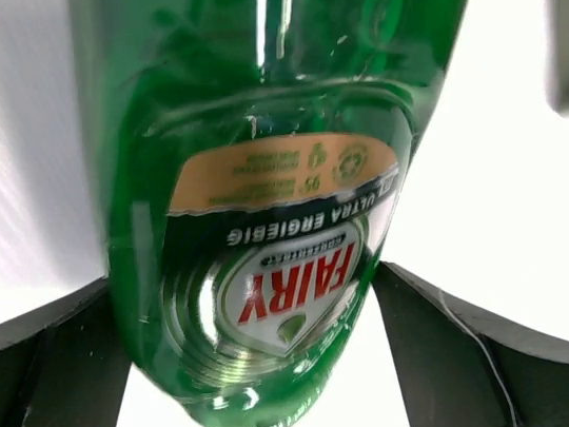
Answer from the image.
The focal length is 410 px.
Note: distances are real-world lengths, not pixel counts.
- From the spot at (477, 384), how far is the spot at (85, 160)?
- 11.9 cm.
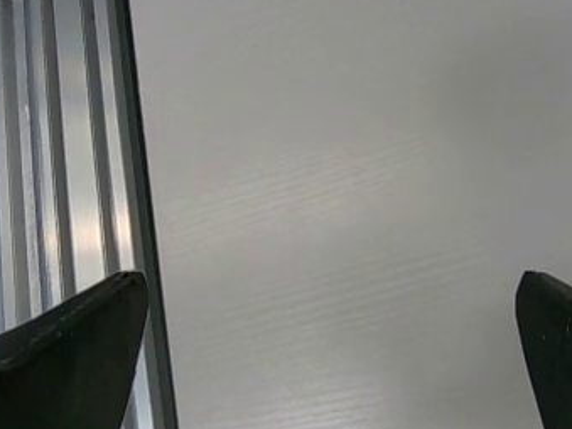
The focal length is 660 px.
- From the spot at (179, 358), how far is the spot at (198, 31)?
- 19.8 cm.
